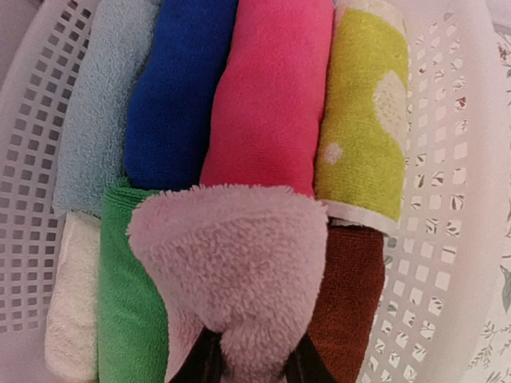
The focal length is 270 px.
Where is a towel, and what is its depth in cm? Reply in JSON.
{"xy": [267, 113], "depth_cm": 11.7}
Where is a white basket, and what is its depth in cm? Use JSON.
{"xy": [444, 253], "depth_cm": 8.8}
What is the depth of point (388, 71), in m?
0.114
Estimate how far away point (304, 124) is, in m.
0.120
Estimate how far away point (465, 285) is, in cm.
7.2
